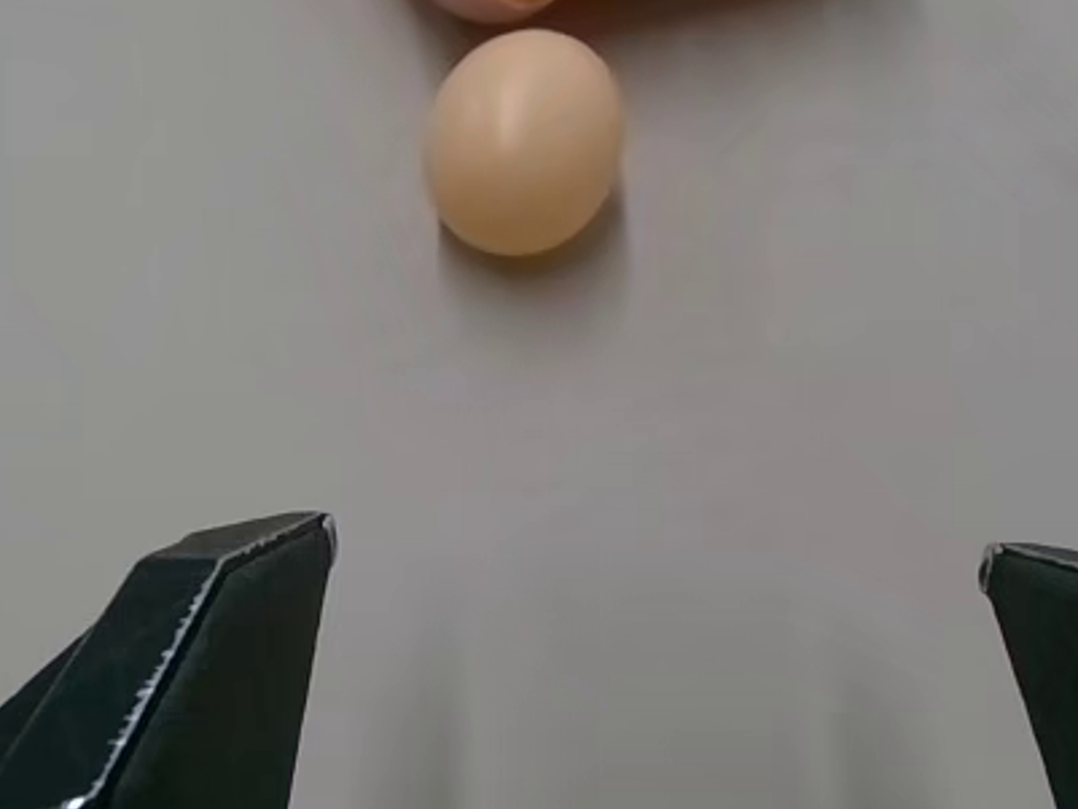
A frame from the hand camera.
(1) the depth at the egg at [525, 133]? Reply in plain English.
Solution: Along the camera's viewing axis, the egg at [525, 133] is 20.0 cm out.
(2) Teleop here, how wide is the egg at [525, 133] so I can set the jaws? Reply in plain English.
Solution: A grasp on the egg at [525, 133] requires a jaw opening of about 3.8 cm.
